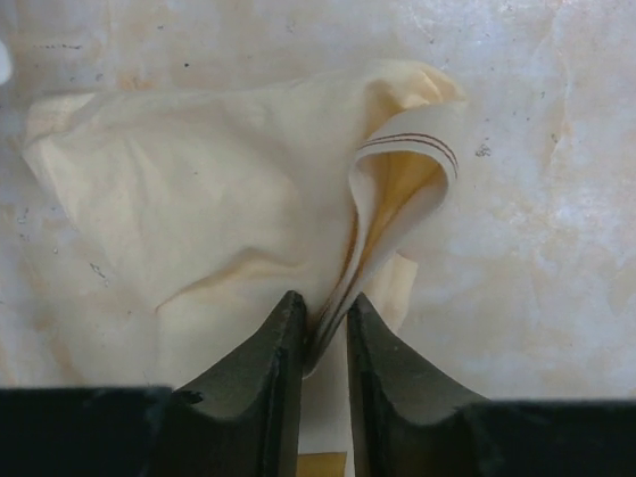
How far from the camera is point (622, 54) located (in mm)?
142

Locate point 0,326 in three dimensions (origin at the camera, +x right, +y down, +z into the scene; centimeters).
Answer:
(-13.4, 3.7, 20.8)

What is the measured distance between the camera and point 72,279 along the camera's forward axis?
0.197 m

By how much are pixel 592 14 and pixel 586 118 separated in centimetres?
3.0

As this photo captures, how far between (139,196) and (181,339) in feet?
0.164

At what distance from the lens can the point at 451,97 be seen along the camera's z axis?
151mm

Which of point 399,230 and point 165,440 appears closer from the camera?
point 165,440

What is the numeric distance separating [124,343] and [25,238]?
5.9 cm

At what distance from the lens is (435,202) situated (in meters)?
0.139

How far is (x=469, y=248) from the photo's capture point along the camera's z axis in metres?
0.159

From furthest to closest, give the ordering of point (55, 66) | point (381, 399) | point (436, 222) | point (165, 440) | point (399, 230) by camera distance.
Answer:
point (55, 66) > point (436, 222) > point (399, 230) > point (381, 399) > point (165, 440)

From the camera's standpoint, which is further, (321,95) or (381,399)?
(321,95)

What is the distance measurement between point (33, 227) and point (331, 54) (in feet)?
0.448

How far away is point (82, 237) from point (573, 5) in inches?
7.42

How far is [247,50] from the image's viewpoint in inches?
6.64

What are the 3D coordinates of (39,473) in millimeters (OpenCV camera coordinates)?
(-18, 15, 32)

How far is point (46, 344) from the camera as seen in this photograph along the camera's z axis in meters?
0.204

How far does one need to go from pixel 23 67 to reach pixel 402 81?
0.484 feet

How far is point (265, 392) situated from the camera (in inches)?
3.14

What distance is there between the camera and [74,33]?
18.4cm

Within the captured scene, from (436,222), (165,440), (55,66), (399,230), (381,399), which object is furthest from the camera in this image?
(55,66)

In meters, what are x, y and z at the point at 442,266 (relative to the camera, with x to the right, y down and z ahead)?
(0.041, 0.009, 0.162)
